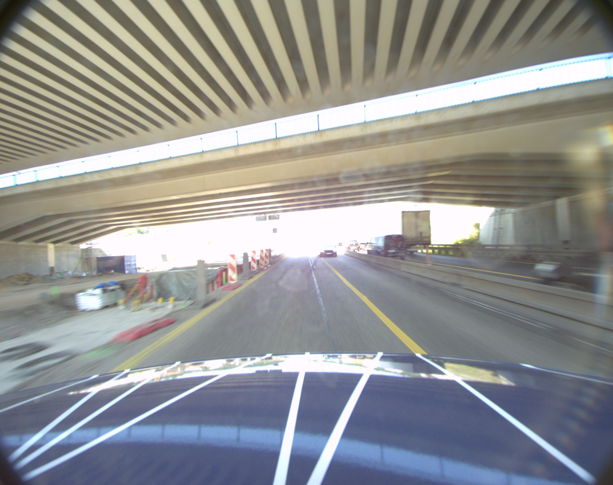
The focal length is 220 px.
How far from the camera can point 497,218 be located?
20050 mm

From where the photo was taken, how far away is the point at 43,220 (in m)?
20.3

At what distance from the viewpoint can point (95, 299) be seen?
902 centimetres

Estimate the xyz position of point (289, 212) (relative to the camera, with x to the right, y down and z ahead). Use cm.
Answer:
(-185, -326, 2161)

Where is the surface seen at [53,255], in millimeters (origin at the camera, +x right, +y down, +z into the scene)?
(-30533, 1228, 25867)

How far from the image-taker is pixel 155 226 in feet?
84.5

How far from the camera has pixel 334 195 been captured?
17263 mm

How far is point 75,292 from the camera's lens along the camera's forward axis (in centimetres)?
1067

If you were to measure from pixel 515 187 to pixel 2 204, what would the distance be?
1562 inches

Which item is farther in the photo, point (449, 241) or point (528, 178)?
point (449, 241)

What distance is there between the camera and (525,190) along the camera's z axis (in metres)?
14.4

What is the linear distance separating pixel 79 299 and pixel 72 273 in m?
24.3

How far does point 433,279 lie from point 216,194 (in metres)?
13.0

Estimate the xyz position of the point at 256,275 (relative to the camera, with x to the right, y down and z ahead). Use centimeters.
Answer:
(-271, 163, 1150)

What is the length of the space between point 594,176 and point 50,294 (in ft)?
92.2

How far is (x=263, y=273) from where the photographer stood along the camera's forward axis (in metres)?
12.5

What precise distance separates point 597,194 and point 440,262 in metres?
9.53

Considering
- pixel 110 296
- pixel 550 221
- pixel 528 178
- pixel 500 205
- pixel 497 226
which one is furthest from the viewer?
pixel 497 226

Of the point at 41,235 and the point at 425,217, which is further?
the point at 41,235

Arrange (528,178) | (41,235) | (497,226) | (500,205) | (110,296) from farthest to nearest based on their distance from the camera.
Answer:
(41,235), (497,226), (500,205), (528,178), (110,296)

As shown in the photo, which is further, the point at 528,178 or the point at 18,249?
the point at 18,249

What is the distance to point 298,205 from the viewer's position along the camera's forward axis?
64.4ft

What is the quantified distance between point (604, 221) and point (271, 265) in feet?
67.4
